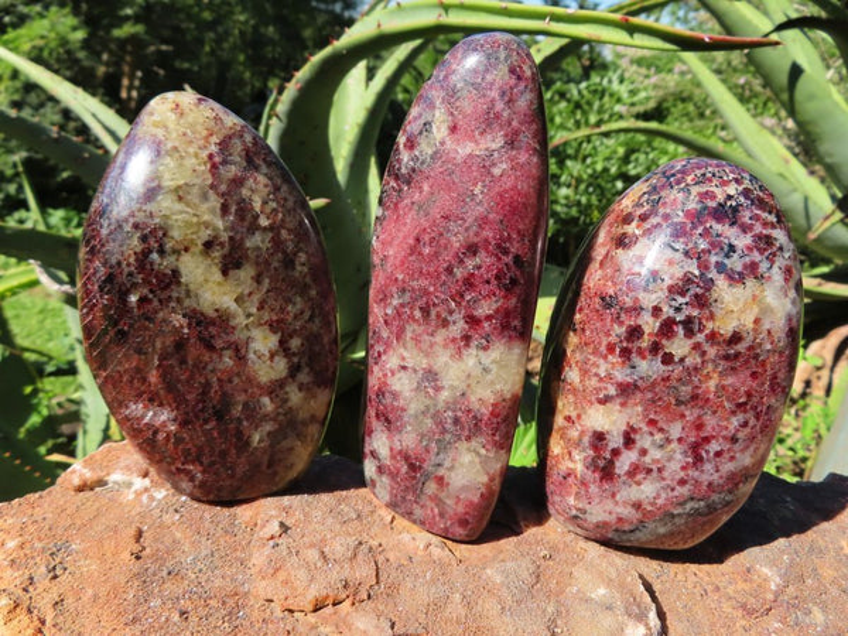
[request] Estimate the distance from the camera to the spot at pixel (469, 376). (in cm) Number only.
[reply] 35.3
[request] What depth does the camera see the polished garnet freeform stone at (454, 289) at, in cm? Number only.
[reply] 34.8
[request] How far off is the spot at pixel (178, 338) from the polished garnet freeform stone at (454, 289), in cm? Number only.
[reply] 8.9
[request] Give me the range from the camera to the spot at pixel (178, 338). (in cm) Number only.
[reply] 35.3
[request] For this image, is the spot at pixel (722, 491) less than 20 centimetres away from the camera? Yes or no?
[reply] no
